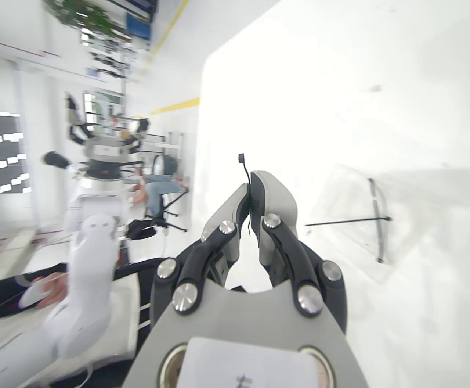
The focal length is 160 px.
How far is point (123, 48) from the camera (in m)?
4.639
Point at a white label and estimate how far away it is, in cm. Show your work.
Location: (211, 364)
Edges: (183, 362), (315, 362)
Size in the image = 315 - 183 = 132 px
Real size ≈ 3.4 cm
Distance = focal length × real size / size in the image = 160 × 3.4 / 132 = 4.1 cm
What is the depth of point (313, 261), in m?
0.075
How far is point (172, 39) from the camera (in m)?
2.974
